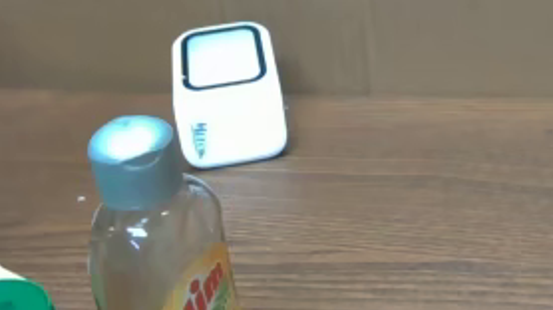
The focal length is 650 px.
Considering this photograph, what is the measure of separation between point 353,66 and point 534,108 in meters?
0.179

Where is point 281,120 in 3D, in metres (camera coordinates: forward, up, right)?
(0.539, 0.029, 0.005)

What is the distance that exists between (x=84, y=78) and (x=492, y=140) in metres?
0.486

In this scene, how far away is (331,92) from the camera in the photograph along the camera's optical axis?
0.664m

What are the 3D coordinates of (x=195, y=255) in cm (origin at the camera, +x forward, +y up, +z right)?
(24.9, -3.8, -3.0)

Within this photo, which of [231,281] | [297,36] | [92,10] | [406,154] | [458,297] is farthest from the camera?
[92,10]

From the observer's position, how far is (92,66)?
76.7 cm

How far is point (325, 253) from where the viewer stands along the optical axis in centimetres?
42.5

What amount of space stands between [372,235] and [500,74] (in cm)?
24.8

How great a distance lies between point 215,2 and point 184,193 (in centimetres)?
45.3

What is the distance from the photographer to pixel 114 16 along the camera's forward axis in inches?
28.37

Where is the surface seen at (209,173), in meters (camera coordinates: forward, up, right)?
(0.544, -0.015, -0.054)

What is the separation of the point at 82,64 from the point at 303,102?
286 mm

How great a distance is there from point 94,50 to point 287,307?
0.477m

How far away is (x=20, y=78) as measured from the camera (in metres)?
0.820

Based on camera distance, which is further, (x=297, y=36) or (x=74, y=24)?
(x=74, y=24)

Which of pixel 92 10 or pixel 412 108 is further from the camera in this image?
pixel 92 10

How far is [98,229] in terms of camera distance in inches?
9.69

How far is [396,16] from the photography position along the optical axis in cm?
59.9

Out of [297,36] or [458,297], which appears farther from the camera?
[297,36]

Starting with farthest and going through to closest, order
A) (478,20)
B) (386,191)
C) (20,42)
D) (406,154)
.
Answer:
(20,42) > (478,20) > (406,154) > (386,191)

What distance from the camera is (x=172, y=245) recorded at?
24.3 cm

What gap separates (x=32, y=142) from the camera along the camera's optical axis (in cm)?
65.6
